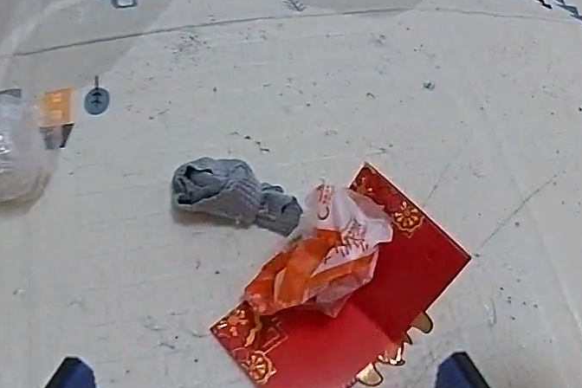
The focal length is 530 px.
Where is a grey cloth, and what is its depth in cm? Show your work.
Position in the image: (225, 190)
Edge pixels: (230, 220), (245, 163)
Apparent size = sqrt((245 - 230)^2 + (220 - 163)^2) = 59 px
Physical size ≈ 3.9 cm
Depth = focal length * physical size / apparent size = 530 * 3.9 / 59 = 35.0 cm
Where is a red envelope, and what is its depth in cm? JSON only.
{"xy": [302, 358], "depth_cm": 31.7}
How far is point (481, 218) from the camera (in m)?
0.381
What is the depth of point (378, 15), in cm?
49.4
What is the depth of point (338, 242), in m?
0.276
